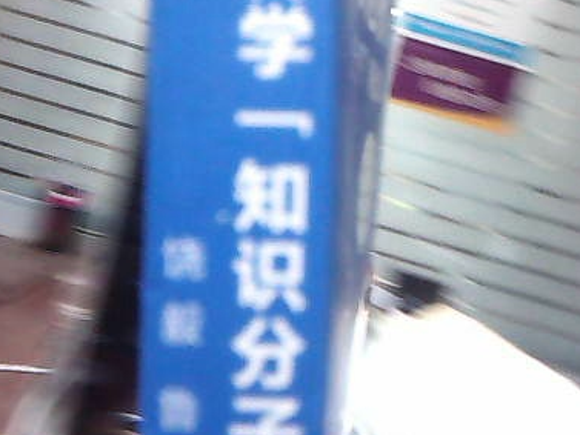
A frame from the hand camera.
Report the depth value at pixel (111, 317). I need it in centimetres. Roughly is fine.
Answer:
I'd estimate 53 cm.
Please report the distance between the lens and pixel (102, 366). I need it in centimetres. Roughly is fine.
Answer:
Close to 54 cm.
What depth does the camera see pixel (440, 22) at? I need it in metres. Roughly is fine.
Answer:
I'd say 1.47 m.
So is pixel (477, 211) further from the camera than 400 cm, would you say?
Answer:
nope
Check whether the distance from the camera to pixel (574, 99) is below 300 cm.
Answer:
yep
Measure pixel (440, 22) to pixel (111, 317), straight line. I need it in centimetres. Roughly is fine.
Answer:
Just about 116 cm.
